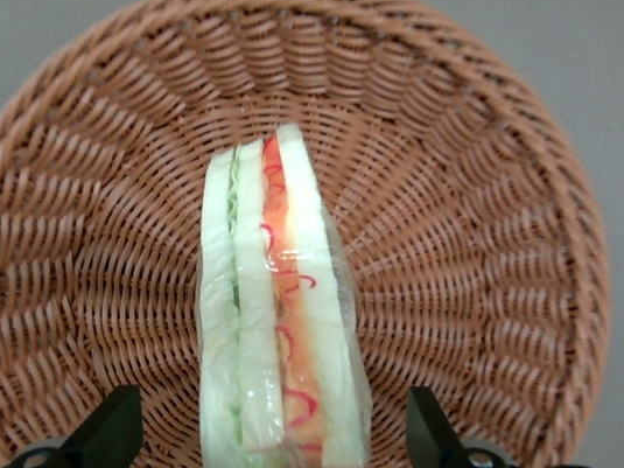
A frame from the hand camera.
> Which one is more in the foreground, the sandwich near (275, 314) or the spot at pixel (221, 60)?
The sandwich near (275, 314).
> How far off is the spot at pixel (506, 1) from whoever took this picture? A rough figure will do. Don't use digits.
Twenty-five centimetres.
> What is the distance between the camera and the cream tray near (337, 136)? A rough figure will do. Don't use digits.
No cream tray visible.
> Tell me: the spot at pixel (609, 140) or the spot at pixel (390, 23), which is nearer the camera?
The spot at pixel (390, 23).
